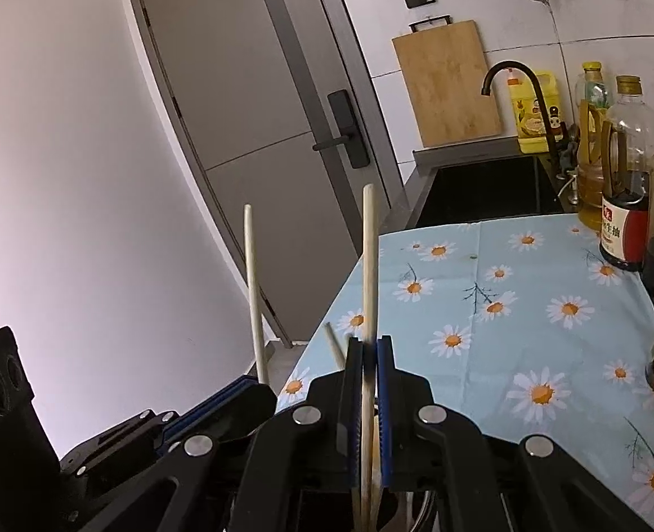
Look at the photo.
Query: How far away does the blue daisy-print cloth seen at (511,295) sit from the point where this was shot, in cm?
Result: approximately 40.8 cm
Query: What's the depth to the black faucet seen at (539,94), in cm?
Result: approximately 66.3 cm
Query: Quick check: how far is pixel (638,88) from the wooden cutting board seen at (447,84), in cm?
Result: approximately 70.7 cm
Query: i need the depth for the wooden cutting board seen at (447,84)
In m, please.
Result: approximately 0.867 m
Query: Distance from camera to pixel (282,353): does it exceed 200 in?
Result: nope
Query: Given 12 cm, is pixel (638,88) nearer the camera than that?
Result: nope
